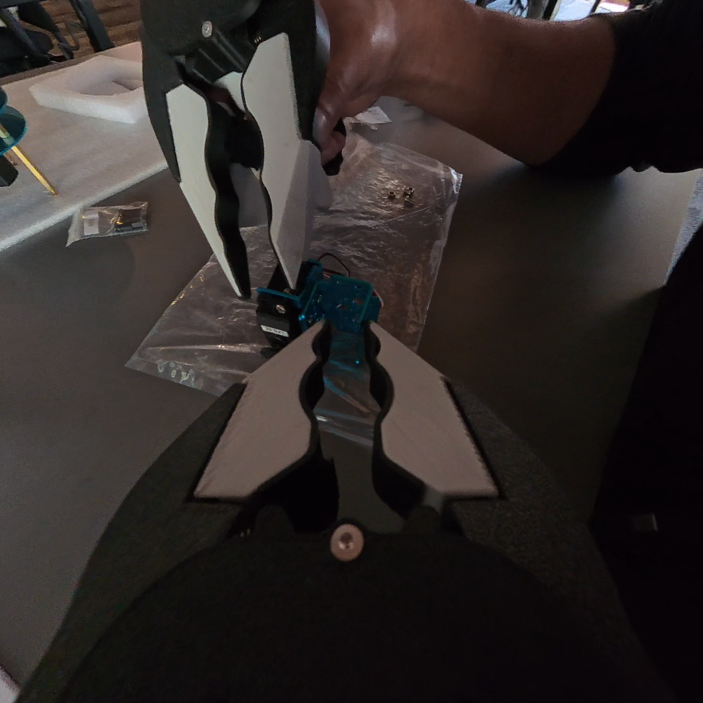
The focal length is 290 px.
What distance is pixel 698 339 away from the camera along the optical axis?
0.538 ft

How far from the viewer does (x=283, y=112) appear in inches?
4.94

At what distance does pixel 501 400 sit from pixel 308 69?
196 millimetres

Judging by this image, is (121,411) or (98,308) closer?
(121,411)

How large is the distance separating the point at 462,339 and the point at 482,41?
8.45 inches

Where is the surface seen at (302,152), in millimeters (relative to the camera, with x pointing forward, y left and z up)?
(127, 21, 86)

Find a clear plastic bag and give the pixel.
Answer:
(213, 334)

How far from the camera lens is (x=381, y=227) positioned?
0.263m

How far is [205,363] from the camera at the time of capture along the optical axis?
19.2 centimetres

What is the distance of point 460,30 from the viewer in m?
0.205

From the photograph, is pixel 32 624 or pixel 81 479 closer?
pixel 32 624

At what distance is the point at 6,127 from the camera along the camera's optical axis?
9.00 inches

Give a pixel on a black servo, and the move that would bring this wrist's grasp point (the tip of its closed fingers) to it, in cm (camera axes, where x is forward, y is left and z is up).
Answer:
(274, 317), offset (0.1, 4.0, 0.3)

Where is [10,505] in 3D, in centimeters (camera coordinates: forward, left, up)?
(14.9, 17.2, -7.8)

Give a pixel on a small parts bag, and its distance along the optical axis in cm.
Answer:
[110, 224], 24.7 cm

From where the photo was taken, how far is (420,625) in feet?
0.139

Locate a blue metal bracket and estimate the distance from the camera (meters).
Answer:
[344, 304], 0.168 meters

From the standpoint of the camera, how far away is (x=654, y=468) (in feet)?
0.469

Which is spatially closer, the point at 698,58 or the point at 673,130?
the point at 698,58

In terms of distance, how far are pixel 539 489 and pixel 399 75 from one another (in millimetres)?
271

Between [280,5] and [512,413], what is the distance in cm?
22.9
